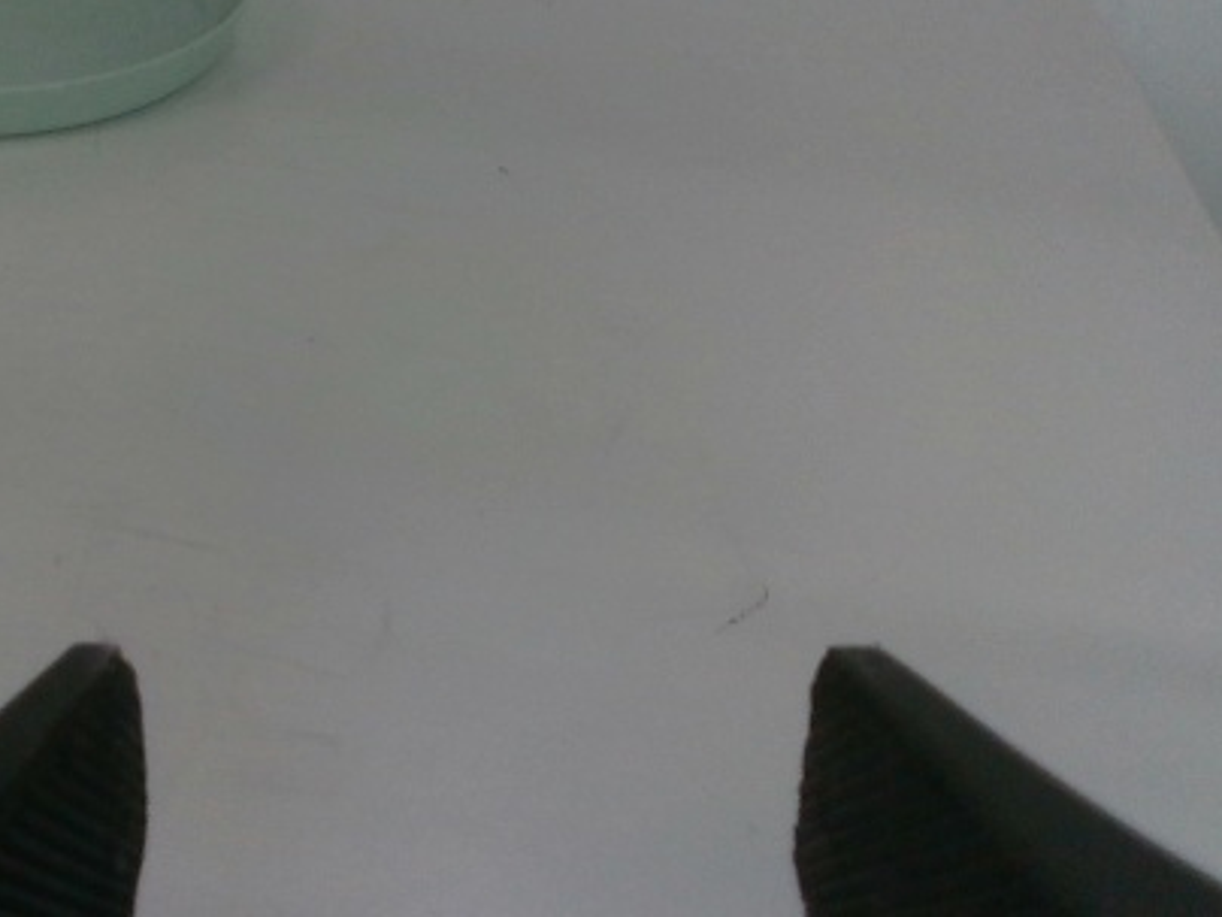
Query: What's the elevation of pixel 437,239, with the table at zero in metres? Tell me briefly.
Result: It's 0.000 metres up.
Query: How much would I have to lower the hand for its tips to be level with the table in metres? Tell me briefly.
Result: The drop is 0.119 metres.
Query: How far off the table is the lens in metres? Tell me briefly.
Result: It's 0.217 metres up.
